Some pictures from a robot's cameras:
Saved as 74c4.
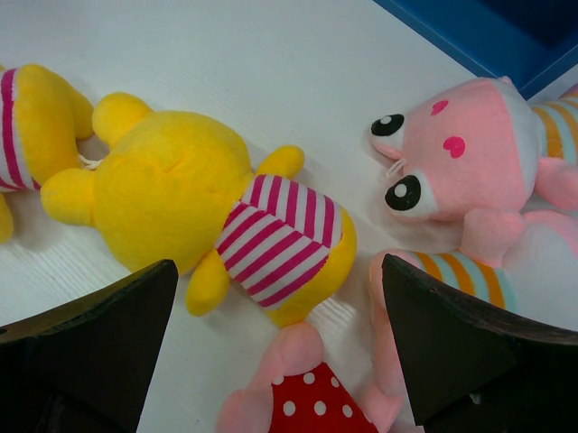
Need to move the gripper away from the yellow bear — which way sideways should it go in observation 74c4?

right

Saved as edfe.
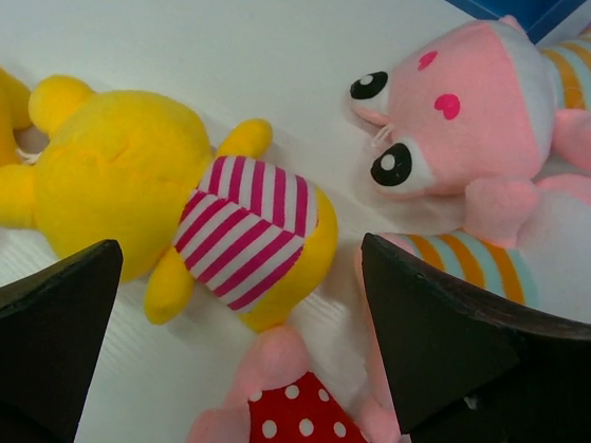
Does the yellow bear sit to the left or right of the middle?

left

